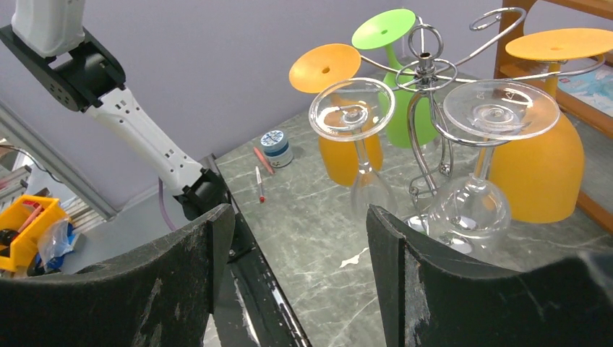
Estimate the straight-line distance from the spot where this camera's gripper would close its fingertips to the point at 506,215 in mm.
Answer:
210

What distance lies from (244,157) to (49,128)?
42.8 cm

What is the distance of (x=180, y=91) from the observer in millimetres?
766

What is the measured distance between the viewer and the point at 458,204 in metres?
0.275

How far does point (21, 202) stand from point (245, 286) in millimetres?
713

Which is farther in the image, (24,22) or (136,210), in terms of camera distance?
(136,210)

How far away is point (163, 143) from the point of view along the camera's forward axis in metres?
0.523

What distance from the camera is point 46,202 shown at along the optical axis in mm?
814

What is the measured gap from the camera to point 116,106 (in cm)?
47.9

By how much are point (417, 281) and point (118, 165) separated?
866 millimetres

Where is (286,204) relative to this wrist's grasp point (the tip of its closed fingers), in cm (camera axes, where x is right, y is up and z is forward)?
(-4.9, -5.1, 53.0)

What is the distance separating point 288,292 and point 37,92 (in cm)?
64.3

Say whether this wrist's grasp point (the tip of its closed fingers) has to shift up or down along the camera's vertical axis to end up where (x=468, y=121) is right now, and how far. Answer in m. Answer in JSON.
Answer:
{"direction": "up", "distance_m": 0.053}

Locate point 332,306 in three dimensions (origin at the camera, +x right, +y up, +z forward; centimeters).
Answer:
(3.2, -21.1, 48.9)

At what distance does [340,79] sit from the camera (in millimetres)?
302

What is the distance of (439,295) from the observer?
65mm

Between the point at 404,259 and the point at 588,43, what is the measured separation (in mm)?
275

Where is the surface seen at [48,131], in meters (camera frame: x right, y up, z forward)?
(-0.571, 0.088, 0.670)

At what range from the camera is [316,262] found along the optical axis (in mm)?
554

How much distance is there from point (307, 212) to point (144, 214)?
0.433 meters

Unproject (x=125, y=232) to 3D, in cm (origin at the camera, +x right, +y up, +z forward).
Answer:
(-44.8, -14.5, 74.7)

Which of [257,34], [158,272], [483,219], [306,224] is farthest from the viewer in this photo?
[257,34]

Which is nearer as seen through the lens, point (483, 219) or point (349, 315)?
point (483, 219)

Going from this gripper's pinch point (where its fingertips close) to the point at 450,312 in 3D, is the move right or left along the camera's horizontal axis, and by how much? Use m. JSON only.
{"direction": "right", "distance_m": 0.032}

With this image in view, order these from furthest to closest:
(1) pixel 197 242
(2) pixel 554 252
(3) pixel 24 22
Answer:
(2) pixel 554 252
(3) pixel 24 22
(1) pixel 197 242

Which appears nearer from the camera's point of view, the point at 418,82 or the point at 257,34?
the point at 418,82

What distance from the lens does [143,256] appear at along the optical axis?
0.084 metres
